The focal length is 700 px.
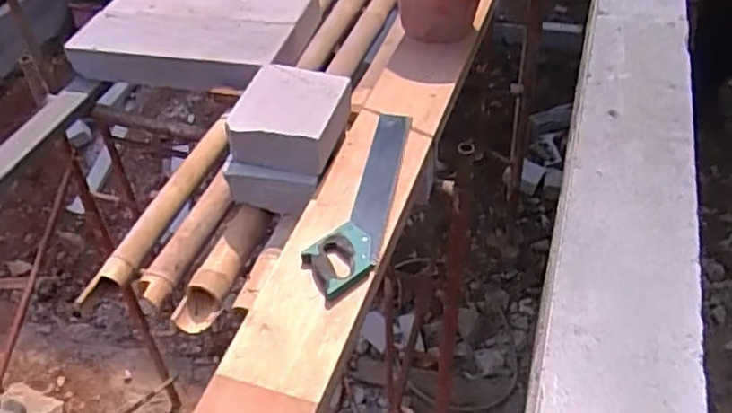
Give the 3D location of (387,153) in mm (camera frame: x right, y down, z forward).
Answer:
(42, -107, 1404)

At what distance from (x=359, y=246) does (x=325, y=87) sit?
333 millimetres

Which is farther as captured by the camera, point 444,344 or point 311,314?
point 444,344

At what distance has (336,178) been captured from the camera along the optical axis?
1.341 m

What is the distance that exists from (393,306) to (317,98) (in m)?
1.756

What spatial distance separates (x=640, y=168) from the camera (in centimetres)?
59.7

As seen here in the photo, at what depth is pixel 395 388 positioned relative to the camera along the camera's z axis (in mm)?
2724

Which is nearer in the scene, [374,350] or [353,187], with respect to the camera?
[353,187]

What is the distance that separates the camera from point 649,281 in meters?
0.509

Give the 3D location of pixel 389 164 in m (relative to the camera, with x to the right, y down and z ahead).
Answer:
(0.047, -0.082, 1.378)

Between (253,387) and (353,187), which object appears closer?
(253,387)

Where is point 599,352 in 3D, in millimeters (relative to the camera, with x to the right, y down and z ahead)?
(156, 97, 466)

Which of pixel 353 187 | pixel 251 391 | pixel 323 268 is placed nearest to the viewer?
pixel 251 391

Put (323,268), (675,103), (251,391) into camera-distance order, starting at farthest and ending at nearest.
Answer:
1. (323,268)
2. (251,391)
3. (675,103)

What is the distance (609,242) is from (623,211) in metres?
0.037

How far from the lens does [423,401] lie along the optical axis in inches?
106.49

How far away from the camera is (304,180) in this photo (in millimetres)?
1336

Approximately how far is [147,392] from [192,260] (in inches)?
59.32

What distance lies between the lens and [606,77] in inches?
27.84

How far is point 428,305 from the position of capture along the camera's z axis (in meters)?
2.937

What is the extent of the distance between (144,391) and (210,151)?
153.4cm

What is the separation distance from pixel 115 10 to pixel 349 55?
673 mm

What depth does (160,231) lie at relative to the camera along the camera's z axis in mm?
1479
